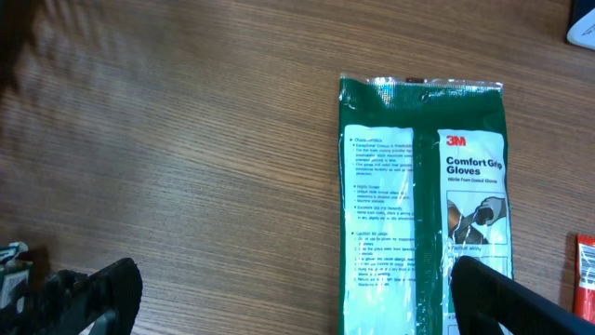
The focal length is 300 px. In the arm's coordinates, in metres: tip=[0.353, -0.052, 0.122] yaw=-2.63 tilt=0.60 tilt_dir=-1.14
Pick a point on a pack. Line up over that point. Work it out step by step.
Pack: pixel (424, 144)
Spot straight below the gripper: (287, 238)
Offset right in the image ≈ 0.104 m
Offset up in the image ≈ 0.071 m
Image right, in the arm's axes = (cos(yaw), sin(yaw)) = (cos(-2.63), sin(-2.63)) = (-0.872, -0.490)
Image up, in the arm's axes = (-sin(yaw), cos(yaw)) = (0.490, -0.872)
Move = offset right · image right + offset up · image up = 0.104 · (-0.872, -0.490) + 0.071 · (0.490, -0.872) = (-0.056, -0.113) m
New position = tip + move = (0.353, -0.052) + (-0.056, -0.113) = (0.297, -0.165) m
Distance to move = √((-0.056)² + (-0.113)²) = 0.126 m
Already lined up (within 0.02 m)? 0.126 ≥ 0.02, so no
